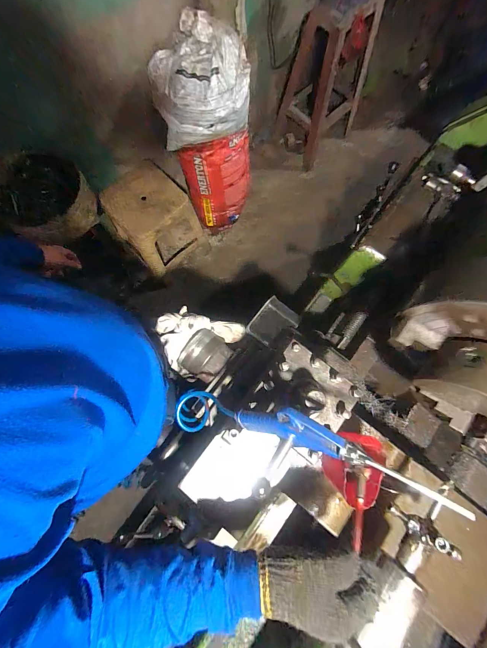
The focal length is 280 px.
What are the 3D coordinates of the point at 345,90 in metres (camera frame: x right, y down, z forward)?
(0.585, -1.360, 1.574)

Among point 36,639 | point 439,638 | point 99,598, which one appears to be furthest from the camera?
point 439,638

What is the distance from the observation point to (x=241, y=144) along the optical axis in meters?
1.304

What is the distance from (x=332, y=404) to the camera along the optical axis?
0.443 m

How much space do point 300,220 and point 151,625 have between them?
5.936ft

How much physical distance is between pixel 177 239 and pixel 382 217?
1.165 meters

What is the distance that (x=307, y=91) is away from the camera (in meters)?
1.601

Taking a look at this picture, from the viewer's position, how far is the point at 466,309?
16.75 inches

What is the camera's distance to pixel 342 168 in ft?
5.931

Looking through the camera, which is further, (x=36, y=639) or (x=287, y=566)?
(x=287, y=566)

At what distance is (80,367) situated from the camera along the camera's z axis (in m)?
0.336

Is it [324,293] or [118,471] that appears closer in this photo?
[118,471]

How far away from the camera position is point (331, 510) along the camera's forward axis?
55.3cm

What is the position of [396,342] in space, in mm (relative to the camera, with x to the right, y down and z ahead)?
(297, 34, 542)

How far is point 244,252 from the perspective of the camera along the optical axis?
5.425ft

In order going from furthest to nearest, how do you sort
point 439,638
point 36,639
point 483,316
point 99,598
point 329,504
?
1. point 439,638
2. point 329,504
3. point 483,316
4. point 99,598
5. point 36,639

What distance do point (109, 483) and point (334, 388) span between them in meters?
0.378

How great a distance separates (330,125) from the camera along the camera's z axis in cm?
172.6

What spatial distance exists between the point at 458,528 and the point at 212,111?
1.393 metres

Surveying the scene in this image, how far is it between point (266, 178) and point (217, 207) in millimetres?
515

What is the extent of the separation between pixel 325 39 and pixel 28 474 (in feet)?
6.582

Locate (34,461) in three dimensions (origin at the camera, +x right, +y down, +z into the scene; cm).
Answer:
(-16.6, 10.8, 22.3)

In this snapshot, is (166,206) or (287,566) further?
(166,206)
